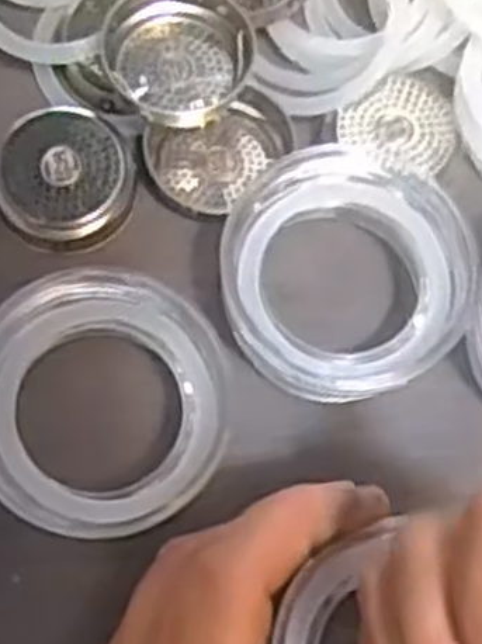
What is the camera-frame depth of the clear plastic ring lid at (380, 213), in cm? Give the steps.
Opposite edges: (218, 274), (476, 274)
Real size parallel to the image plane: about 7.3 cm
Apparent size = 476 - 218 = 258 px
Focal length: about 1120 px
Depth = focal length * real size / apparent size = 1120 * 7.3 / 258 = 31.7 cm
